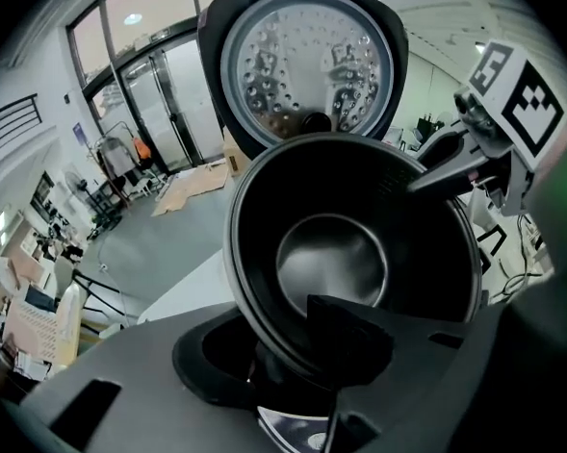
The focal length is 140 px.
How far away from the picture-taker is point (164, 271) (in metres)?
1.23

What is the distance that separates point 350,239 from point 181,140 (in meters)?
3.25

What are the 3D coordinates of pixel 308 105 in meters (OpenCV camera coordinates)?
(0.035, -0.168, 0.165)

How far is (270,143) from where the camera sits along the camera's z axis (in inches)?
7.67

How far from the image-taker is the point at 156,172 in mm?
2313

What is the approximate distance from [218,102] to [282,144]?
10.5cm

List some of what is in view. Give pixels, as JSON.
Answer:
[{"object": "dark inner pot", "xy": [334, 261]}]

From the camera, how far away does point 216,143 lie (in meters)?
2.45

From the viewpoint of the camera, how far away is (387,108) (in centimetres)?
15.8

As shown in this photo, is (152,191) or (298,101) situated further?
(152,191)

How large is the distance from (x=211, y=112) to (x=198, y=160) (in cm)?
96.8

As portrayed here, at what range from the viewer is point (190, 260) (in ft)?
4.31

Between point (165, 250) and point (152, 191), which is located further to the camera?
point (152, 191)

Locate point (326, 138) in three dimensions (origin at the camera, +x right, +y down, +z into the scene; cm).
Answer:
(4.7, -9.6, 14.1)

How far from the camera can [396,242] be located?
0.15 meters

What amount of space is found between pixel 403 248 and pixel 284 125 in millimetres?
227

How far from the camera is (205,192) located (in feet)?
6.52

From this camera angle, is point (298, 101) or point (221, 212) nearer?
point (298, 101)
